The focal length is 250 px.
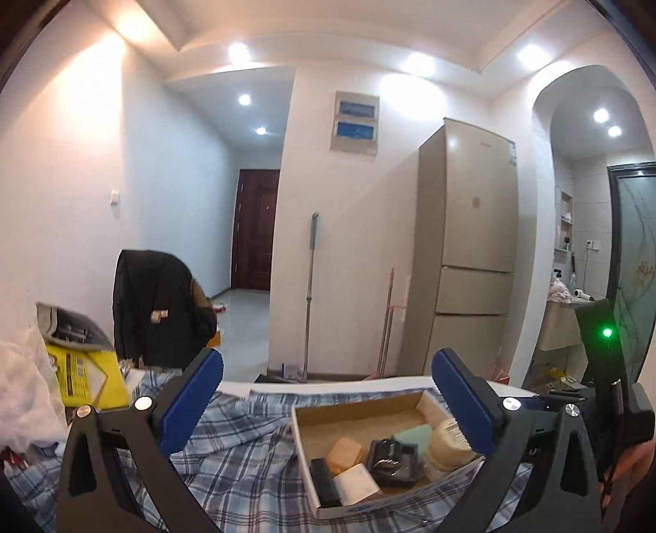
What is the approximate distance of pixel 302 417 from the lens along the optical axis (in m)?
0.35

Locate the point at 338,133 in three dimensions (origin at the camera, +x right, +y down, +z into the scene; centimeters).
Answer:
(7.0, -98.5, 153.2)

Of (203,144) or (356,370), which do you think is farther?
(203,144)

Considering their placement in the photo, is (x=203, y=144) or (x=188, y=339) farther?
(x=203, y=144)

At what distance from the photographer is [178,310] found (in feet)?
3.89

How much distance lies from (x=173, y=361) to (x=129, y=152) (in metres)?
1.61

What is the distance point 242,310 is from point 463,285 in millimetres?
2829

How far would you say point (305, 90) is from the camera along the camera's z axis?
147.7cm

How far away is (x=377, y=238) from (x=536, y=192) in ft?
3.94

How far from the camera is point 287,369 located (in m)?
1.74

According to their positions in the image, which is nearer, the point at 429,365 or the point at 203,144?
the point at 429,365

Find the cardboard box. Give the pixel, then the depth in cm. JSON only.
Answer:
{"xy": [356, 410], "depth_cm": 37.1}

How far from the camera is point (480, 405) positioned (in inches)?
2.54

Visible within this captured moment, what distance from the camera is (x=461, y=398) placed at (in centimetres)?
7.7

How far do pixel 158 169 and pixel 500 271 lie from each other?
110.20 inches

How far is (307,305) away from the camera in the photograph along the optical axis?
5.419 ft

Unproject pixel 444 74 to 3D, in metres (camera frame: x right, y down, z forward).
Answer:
(0.928, -1.615, 1.356)

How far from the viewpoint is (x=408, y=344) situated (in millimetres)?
1581
